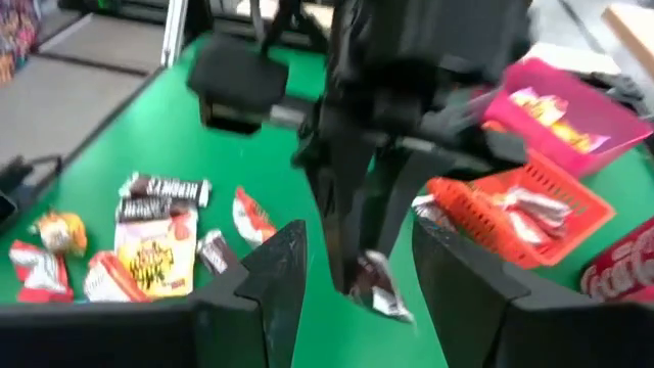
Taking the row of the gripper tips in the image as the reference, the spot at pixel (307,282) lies below it.
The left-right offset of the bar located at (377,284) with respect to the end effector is 1.3 centimetres to the right.
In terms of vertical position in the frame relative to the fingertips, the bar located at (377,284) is further down.
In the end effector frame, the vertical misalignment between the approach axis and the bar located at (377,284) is 4.3 centimetres down.
